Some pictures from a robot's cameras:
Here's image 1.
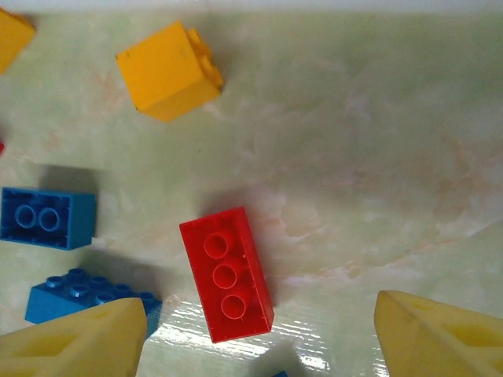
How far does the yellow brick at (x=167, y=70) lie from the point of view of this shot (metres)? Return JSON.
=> {"answer_m": 0.148}
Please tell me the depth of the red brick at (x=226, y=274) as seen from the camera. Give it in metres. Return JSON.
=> {"answer_m": 0.161}
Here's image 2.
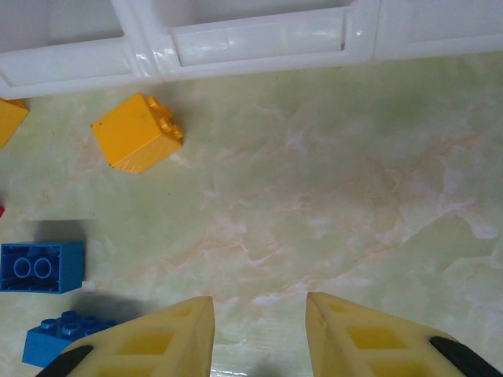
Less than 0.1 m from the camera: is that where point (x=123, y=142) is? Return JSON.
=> {"answer": false}
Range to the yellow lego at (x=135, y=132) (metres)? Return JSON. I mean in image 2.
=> {"answer_m": 0.182}
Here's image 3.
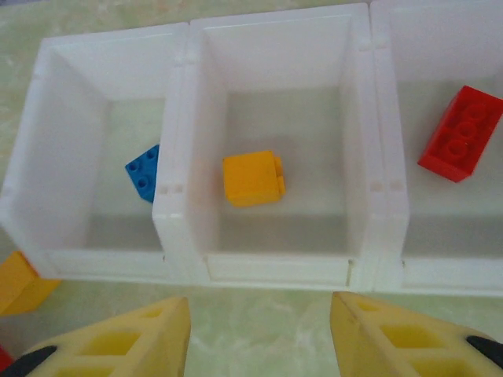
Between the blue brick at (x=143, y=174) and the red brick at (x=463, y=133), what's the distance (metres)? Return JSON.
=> {"answer_m": 0.236}
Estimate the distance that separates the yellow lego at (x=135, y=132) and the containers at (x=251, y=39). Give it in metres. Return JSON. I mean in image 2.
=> {"answer_m": 0.085}
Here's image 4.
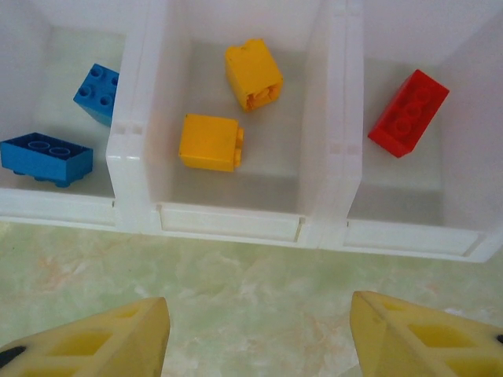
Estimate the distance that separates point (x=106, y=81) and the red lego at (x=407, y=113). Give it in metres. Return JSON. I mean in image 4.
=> {"answer_m": 0.227}
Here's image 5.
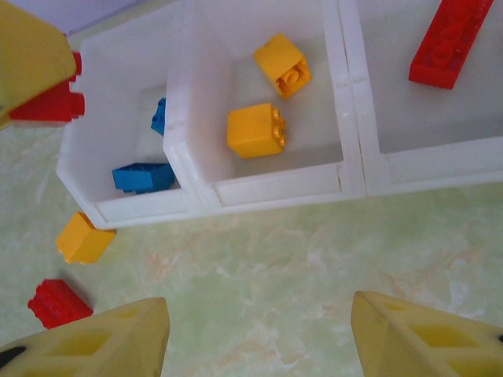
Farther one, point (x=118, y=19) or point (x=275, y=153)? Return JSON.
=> {"answer": "point (x=118, y=19)"}
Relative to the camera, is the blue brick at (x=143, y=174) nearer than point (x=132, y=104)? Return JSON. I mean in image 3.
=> {"answer": true}
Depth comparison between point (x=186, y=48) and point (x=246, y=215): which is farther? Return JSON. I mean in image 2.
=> {"answer": "point (x=246, y=215)"}
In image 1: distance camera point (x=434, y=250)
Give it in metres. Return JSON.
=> {"answer_m": 0.158}
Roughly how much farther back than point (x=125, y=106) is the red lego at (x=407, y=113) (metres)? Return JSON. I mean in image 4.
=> {"answer_m": 0.067}
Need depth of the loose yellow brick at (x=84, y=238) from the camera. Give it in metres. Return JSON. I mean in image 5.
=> {"answer_m": 0.289}
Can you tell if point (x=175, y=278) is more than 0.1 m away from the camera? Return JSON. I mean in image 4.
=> {"answer": true}
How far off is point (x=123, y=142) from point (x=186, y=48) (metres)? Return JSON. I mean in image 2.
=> {"answer_m": 0.066}
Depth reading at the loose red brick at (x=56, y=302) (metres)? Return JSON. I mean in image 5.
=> {"answer_m": 0.293}
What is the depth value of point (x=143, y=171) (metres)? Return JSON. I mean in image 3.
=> {"answer_m": 0.231}
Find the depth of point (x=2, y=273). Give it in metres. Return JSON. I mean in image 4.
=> {"answer_m": 0.227}
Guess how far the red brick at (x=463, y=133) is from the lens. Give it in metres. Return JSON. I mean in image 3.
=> {"answer_m": 0.219}
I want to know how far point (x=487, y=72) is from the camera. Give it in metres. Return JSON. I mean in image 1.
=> {"answer_m": 0.152}
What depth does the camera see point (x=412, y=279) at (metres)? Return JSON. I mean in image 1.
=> {"answer_m": 0.161}
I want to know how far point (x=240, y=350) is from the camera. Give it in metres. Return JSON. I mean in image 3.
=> {"answer_m": 0.224}
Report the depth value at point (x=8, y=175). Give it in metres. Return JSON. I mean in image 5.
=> {"answer_m": 0.421}
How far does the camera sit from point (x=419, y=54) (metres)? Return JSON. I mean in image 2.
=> {"answer_m": 0.155}
